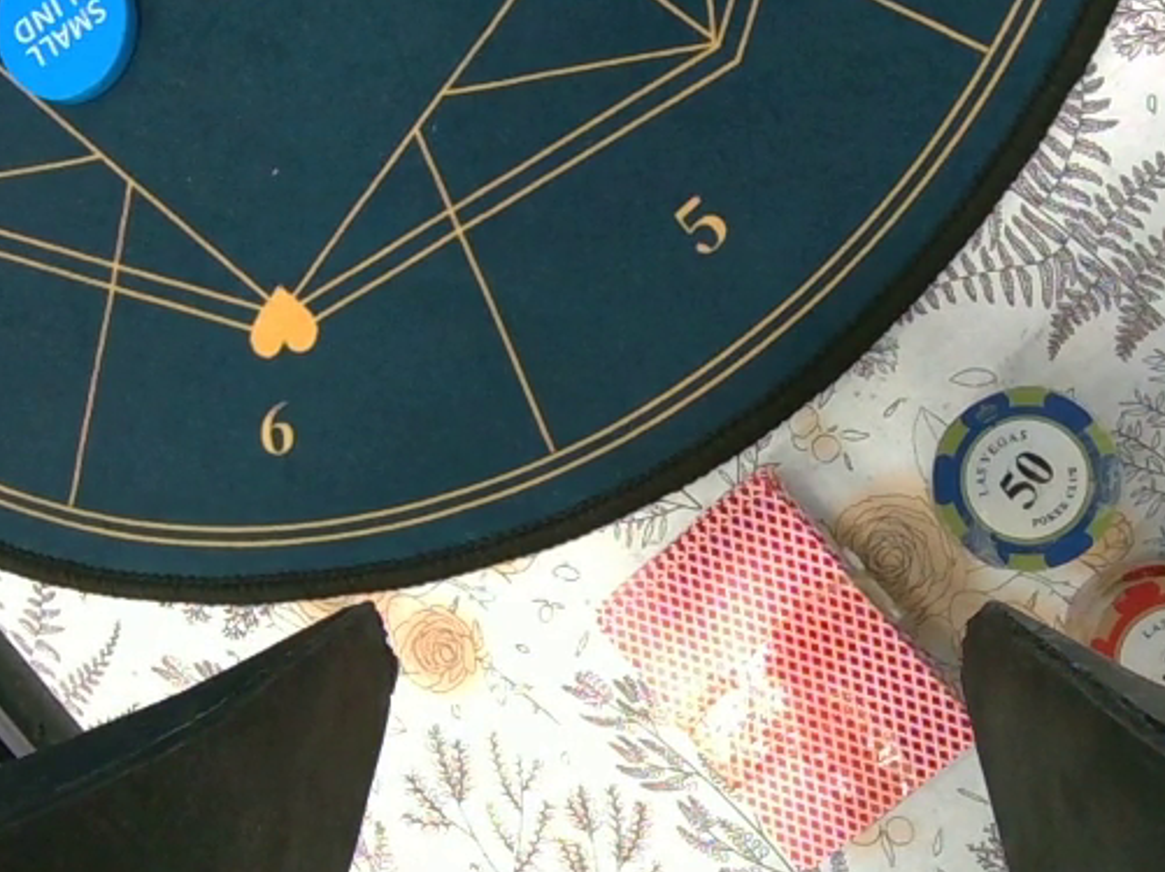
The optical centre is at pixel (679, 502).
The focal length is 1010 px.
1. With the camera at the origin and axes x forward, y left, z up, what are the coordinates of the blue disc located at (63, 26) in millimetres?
(324, 201, 155)
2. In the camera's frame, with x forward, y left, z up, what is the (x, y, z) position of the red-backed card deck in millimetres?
(274, -34, -52)
